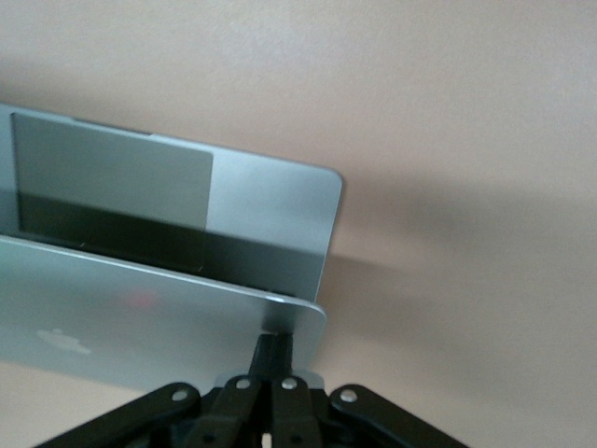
camera depth of the spot at pixel <404, 42> (cm): 20.6
camera depth of the spot at pixel <173, 187> (cm): 23.5
camera depth of the spot at pixel <254, 359> (cm): 13.7
camera depth of the spot at pixel <354, 357> (cm): 27.6
camera depth of the spot at pixel <347, 83> (cm): 21.6
camera depth of the spot at pixel <147, 204> (cm): 24.0
